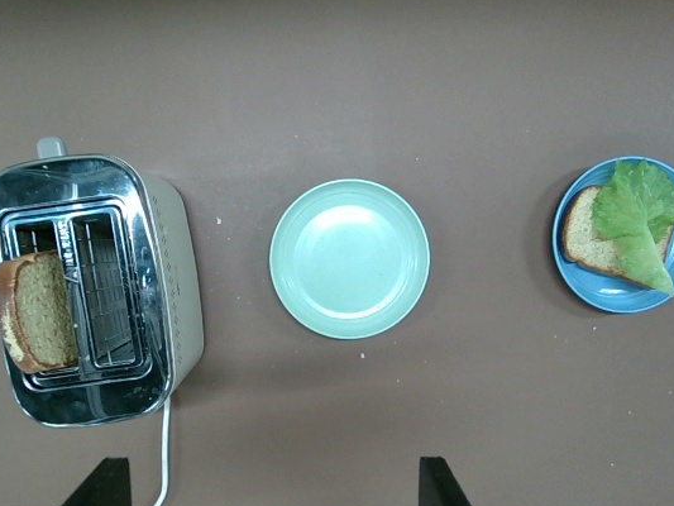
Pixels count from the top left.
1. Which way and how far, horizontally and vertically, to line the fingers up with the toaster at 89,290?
Move 0.190 meters to the left and 0.030 meters up to align with the toaster at 89,290.
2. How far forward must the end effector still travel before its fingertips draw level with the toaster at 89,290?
Approximately 0.286 meters.
